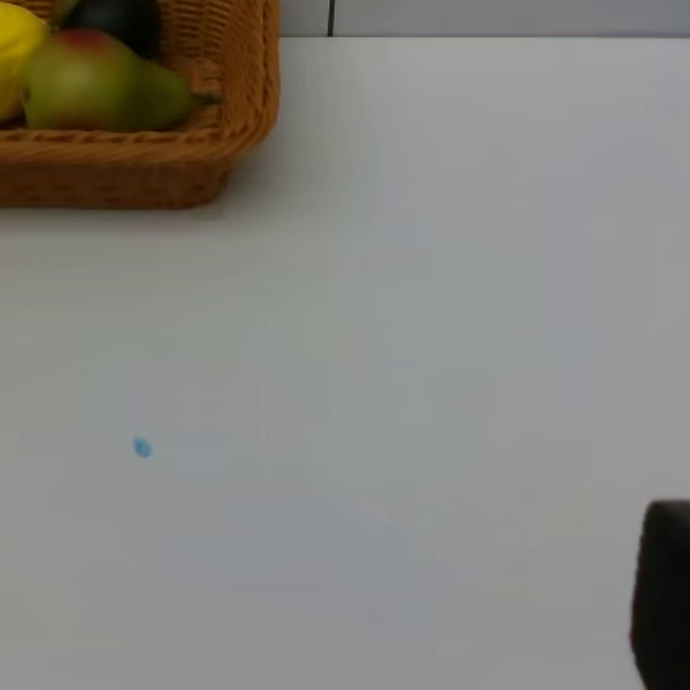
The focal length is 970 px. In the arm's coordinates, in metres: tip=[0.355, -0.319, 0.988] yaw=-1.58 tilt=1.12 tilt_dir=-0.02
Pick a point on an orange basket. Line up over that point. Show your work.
Orange basket: pixel (2, 179)
Going straight down, the gripper lands: below the image
Offset right in the image ≈ -0.119 m
Offset up in the image ≈ 0.344 m
Image right, in the arm's axes = (cos(yaw), sin(yaw)) = (cos(-1.58), sin(-1.58)) = (-0.009, -1.000)
Image up, in the arm's axes = (-sin(yaw), cos(yaw)) = (1.000, -0.009)
Move = offset right * image right + offset up * image up = -0.119 * (-0.009, -1.000) + 0.344 * (1.000, -0.009) = (0.345, 0.116) m
Goal = tip + move = (0.355, -0.319) + (0.345, 0.116) = (0.700, -0.203) m
Length of the move = sqrt(0.345^2 + 0.116^2) = 0.364 m
Lined up before the move (within 0.02 m)? 0.364 >= 0.02, so no
